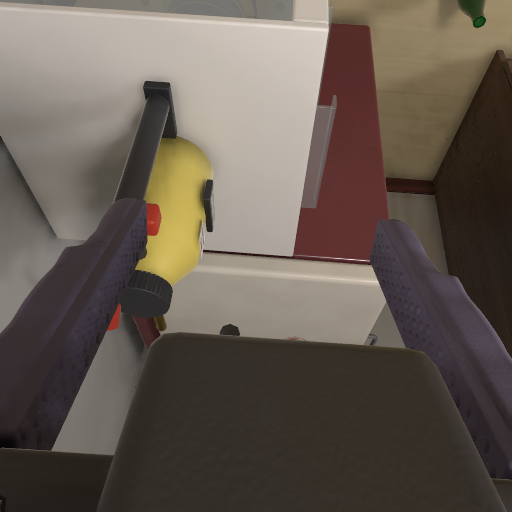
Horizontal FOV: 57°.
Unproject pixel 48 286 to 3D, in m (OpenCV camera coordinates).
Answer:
(-0.049, 0.007, 0.111)

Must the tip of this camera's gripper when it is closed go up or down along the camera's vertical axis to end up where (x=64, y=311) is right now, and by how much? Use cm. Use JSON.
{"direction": "down", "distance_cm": 2.1}

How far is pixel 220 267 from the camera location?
2.804 ft

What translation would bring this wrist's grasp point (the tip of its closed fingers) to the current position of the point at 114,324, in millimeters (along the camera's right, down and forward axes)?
(-114, 64, 205)

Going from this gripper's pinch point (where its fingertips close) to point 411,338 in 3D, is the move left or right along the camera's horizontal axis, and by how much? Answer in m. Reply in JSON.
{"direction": "right", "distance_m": 0.040}

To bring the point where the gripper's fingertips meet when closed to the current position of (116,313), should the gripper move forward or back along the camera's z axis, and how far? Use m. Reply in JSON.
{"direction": "forward", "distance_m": 0.199}

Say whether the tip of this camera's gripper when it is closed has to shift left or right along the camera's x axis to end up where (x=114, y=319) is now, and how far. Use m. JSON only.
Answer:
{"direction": "left", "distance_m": 0.112}

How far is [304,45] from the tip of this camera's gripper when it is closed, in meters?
0.353

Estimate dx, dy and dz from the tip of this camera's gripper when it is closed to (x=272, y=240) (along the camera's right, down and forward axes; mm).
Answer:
(24, -15, 564)

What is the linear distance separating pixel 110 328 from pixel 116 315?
0.82 inches

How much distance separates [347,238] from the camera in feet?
2.940

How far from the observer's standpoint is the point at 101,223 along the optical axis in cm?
14.5

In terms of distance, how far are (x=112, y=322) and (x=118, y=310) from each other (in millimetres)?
10

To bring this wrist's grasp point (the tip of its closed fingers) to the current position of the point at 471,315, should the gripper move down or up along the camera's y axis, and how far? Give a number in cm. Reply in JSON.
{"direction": "down", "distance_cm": 2.4}

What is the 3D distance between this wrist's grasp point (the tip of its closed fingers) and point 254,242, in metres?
0.573

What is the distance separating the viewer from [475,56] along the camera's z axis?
138.7 cm

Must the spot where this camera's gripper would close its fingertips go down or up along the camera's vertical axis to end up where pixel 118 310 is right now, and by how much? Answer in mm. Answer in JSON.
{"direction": "down", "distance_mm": 52}

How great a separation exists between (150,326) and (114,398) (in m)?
0.197

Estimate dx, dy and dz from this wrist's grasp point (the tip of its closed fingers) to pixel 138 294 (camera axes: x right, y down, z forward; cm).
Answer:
(-12.2, 4.8, 30.9)

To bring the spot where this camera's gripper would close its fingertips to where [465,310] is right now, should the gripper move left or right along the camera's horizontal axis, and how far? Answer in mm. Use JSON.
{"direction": "right", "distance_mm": 50}
